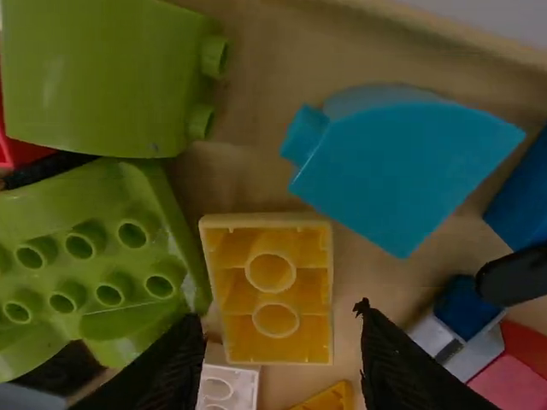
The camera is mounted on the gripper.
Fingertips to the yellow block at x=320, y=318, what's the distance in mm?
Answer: 11 millimeters
